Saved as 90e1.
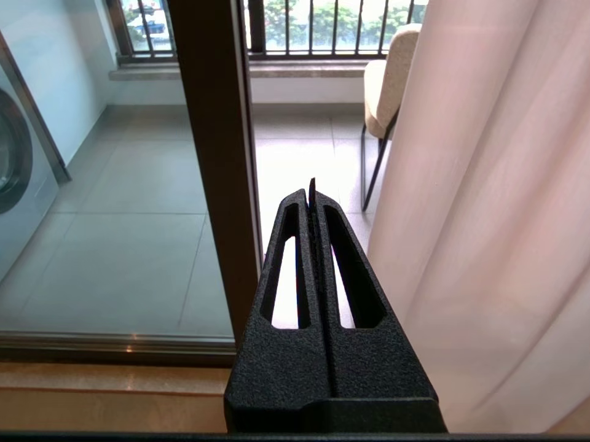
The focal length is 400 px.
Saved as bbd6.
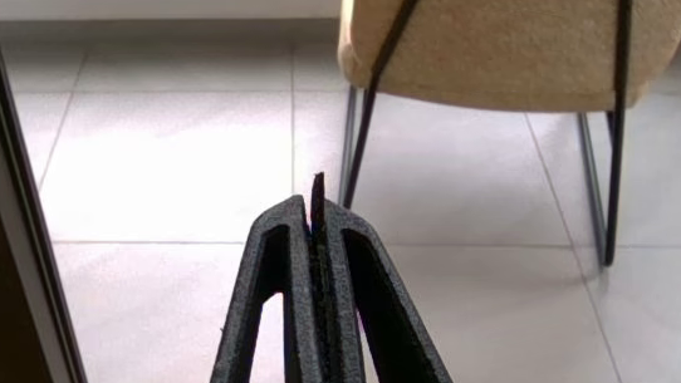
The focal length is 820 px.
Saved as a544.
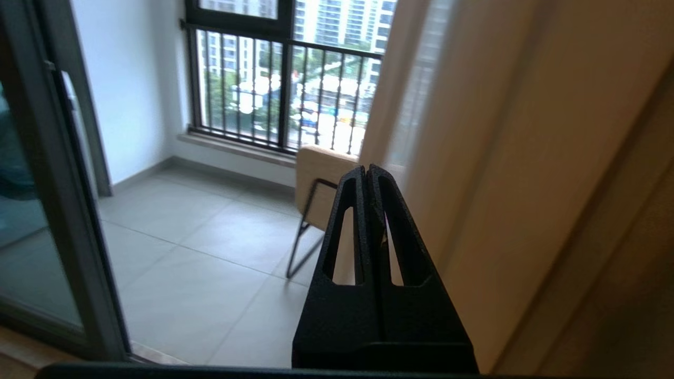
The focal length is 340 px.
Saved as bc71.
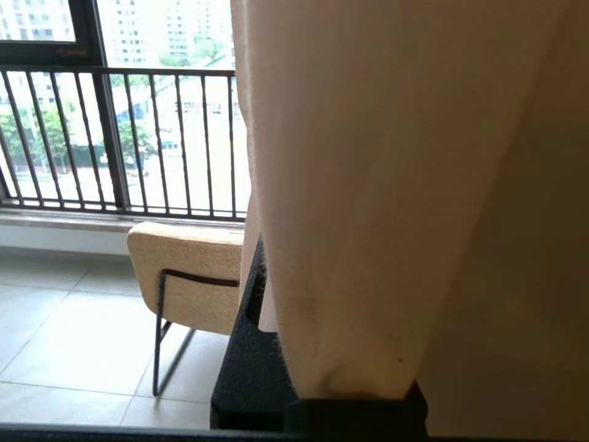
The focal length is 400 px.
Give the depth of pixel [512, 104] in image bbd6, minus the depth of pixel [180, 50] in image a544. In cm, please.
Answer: -82.7 centimetres.
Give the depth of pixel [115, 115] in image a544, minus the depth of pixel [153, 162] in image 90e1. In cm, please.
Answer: 148.1 centimetres.
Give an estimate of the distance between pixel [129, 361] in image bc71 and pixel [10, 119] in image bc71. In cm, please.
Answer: 140.8 centimetres.
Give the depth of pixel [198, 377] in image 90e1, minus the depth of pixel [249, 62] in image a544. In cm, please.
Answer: -116.0 centimetres.
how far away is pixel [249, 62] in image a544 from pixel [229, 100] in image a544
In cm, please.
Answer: 33.8 centimetres.
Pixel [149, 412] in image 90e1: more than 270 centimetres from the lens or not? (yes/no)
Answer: No.
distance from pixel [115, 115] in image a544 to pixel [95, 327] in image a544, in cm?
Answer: 154.7 centimetres.
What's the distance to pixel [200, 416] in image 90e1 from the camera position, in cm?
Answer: 111.9 centimetres.
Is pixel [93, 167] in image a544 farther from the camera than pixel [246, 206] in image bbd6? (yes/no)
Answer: Yes.
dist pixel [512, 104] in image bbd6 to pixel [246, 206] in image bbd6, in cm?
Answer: 61.6 centimetres.
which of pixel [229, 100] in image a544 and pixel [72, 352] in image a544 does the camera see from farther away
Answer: Pixel [229, 100] in image a544.
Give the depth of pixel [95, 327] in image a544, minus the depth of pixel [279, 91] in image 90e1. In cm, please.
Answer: -113.6 centimetres.
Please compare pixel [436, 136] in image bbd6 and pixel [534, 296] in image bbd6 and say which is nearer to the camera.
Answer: Pixel [534, 296] in image bbd6.
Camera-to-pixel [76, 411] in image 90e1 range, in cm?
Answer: 114.1 centimetres.
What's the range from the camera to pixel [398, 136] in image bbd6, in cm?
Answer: 207.4 centimetres.
